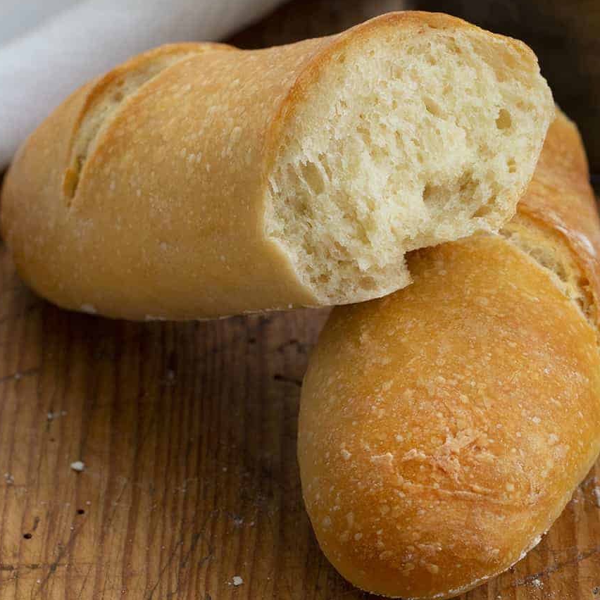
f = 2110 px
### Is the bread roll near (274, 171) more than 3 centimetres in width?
Yes.

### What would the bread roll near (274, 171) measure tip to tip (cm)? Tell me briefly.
The overall length of the bread roll near (274, 171) works out to 10.5 centimetres.

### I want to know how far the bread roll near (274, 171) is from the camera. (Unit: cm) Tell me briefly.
Relative to the camera, the bread roll near (274, 171) sits at a depth of 38.3 centimetres.

